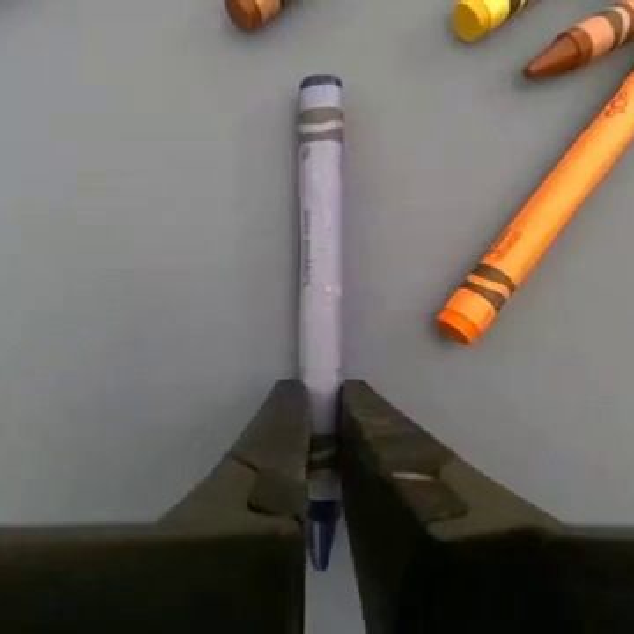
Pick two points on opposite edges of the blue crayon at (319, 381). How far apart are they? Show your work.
Real span ≈ 9.2 cm
Endpoints: (319, 74), (319, 569)
Apparent span = 569 - 74 = 495 px
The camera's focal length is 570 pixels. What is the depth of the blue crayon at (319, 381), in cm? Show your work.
Distance from the camera = focal length × real span / apparent span = 570 × 9.2 / 495 = 10.6 cm
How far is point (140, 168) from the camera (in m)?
0.11
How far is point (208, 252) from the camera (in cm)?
10.7
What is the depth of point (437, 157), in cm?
11.3
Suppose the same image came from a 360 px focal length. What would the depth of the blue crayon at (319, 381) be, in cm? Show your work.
Distance from the camera = focal length × real span / apparent span = 360 × 9.2 / 495 = 6.7 cm
